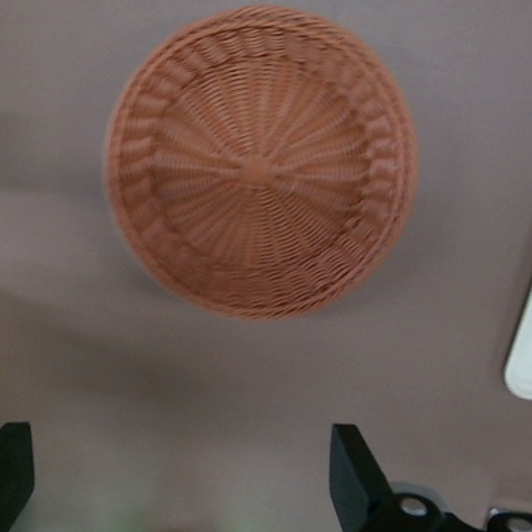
**Question:** width of the basket?
**Answer:** I'd put it at 29.2 centimeters.

